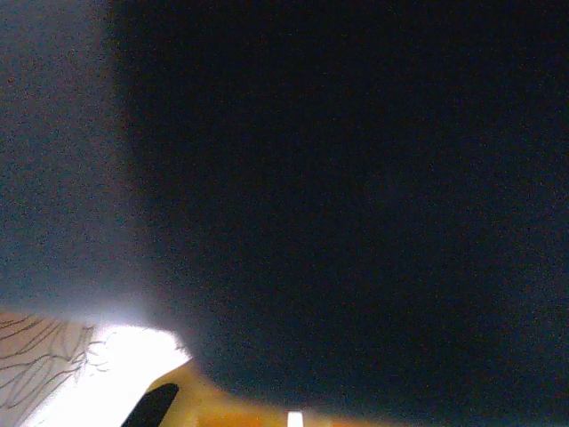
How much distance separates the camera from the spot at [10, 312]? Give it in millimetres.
Around 68 mm.
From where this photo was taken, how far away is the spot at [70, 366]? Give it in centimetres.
8.2 cm, roughly.
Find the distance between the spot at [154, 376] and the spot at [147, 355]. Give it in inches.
It comes to 0.4 in.
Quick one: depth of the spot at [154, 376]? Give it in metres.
Roughly 0.113 m.
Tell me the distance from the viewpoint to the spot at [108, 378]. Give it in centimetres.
Maybe 9.3 cm.
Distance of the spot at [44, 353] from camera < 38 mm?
No.
